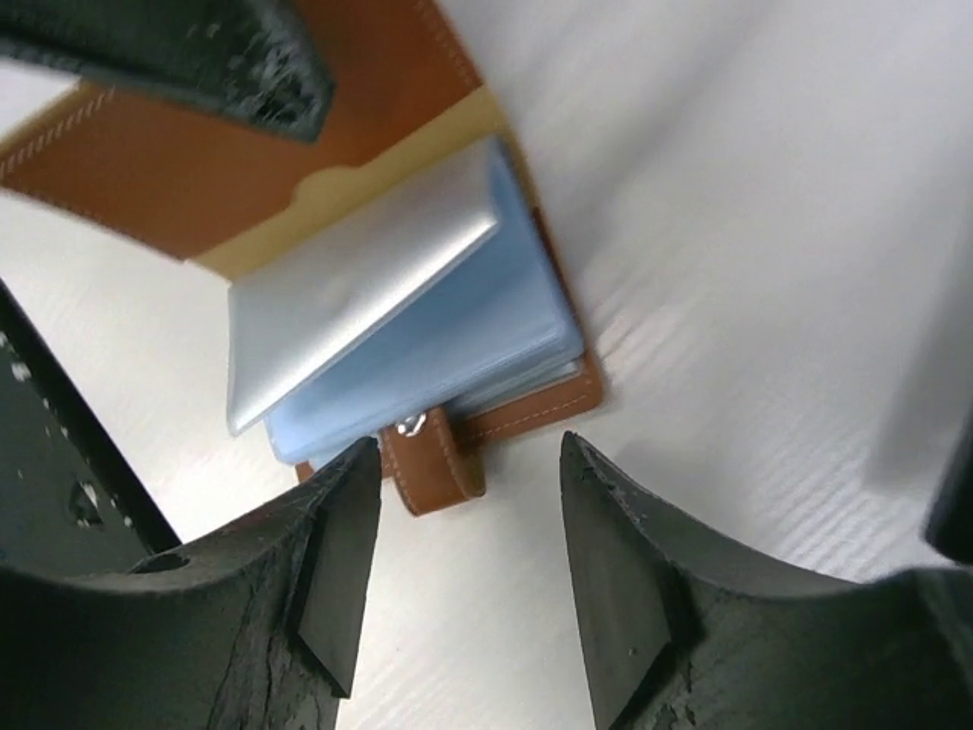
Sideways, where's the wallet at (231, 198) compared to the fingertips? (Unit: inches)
Something like 2.5 in left.
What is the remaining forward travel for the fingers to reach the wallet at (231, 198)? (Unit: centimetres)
The wallet at (231, 198): 5.5 cm.
